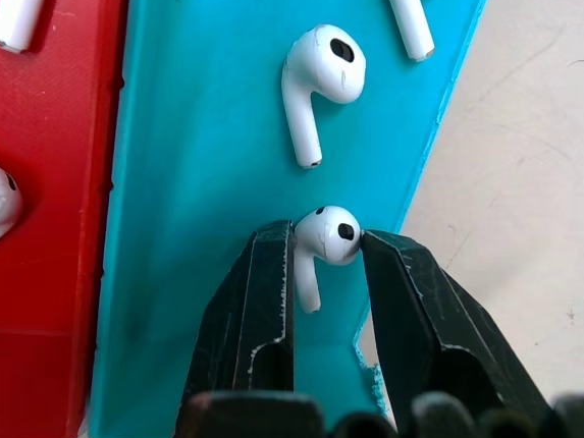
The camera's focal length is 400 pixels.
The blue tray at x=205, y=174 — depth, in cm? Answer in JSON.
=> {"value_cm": 9}
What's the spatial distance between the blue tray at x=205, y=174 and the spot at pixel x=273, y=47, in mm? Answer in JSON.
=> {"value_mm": 32}
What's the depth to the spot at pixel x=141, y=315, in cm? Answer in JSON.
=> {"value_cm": 10}
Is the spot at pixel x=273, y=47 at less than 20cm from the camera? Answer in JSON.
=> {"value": true}
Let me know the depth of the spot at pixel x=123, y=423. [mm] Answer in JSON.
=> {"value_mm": 89}
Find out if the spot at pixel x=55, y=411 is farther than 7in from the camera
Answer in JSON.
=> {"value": false}
